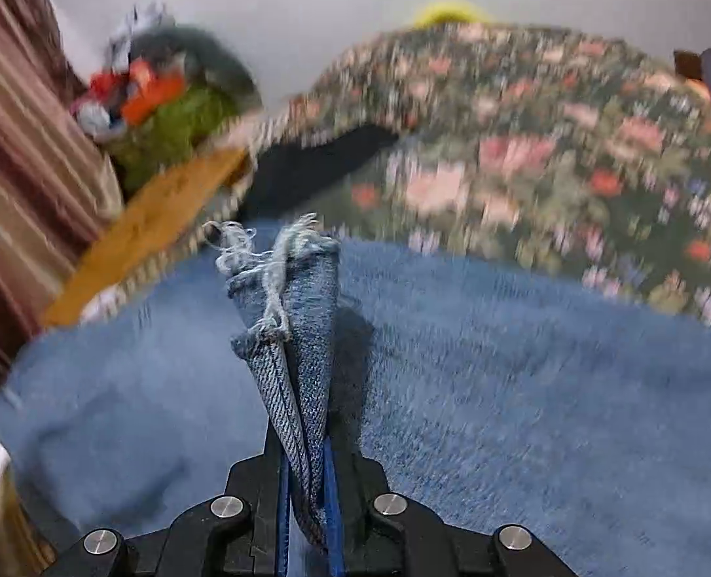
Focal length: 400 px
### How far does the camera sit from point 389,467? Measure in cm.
13.7 cm from the camera.

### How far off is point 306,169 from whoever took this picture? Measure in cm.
Its depth is about 55.3 cm.

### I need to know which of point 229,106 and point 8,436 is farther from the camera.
Point 229,106 lies farther out.

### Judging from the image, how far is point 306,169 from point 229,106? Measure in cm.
Looks like 138.6 cm.

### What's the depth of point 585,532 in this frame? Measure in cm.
Maybe 10.3 cm.

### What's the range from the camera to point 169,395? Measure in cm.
Maybe 20.1 cm.

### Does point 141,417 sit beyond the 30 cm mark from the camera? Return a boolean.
false

